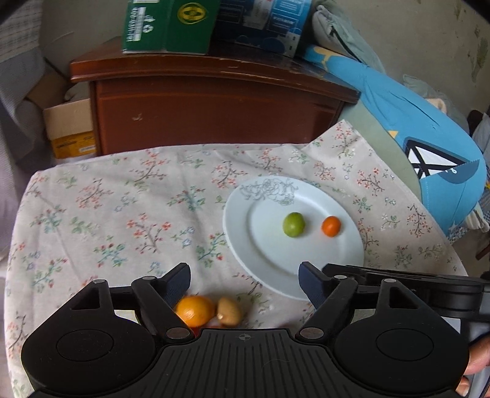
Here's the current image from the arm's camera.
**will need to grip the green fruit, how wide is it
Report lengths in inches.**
1.2 in

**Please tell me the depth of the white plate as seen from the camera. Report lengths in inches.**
Its depth is about 12.3 in.

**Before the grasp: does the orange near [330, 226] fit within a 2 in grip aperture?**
yes

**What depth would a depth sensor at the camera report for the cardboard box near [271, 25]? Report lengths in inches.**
Somewhere near 15.7 in.

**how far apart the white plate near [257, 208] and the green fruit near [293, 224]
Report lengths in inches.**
Around 2.2 in, point to point.

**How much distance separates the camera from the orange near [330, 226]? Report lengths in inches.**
The orange near [330, 226] sits about 12.0 in away.

